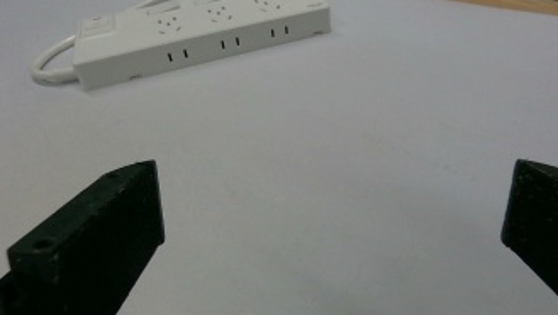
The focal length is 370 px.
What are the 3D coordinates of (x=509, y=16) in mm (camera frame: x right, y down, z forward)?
(213, -131, 325)

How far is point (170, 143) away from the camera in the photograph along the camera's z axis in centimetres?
23.7

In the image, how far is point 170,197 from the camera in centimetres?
20.3

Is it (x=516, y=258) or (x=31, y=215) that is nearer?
(x=516, y=258)

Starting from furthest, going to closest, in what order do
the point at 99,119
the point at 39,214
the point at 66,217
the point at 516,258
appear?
the point at 99,119 > the point at 39,214 > the point at 516,258 > the point at 66,217

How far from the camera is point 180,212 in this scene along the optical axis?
195mm

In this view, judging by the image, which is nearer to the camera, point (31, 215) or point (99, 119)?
point (31, 215)

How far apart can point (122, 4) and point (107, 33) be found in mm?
143

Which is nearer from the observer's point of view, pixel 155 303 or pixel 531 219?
pixel 531 219

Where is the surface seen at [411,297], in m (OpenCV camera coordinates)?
(0.054, 0.057, 0.149)

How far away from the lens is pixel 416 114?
0.234m

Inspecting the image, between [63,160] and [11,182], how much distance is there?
29 mm

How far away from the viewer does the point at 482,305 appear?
0.471ft

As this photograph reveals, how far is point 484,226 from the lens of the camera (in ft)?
0.555

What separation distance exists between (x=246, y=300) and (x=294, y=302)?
20 millimetres

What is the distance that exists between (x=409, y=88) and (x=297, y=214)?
0.133 metres

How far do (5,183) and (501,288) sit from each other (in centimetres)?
26.6

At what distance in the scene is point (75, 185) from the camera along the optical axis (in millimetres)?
217

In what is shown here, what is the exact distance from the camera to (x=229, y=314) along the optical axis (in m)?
0.153

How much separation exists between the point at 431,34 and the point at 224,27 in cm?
17.7

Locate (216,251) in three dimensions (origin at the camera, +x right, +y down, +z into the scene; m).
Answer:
(-0.029, 0.044, 0.175)

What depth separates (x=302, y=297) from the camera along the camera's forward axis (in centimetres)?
15.5

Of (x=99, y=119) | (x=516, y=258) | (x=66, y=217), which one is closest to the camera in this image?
(x=66, y=217)
